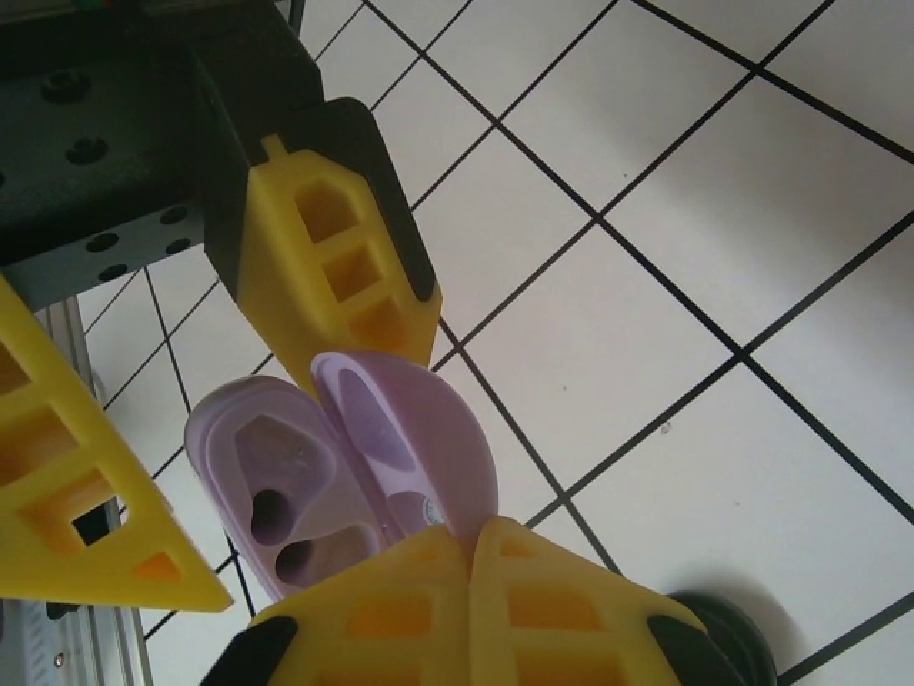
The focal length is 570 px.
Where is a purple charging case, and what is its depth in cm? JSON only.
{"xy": [316, 486], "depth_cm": 9.3}
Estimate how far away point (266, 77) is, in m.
0.096
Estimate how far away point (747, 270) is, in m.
0.246
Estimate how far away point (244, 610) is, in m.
0.341
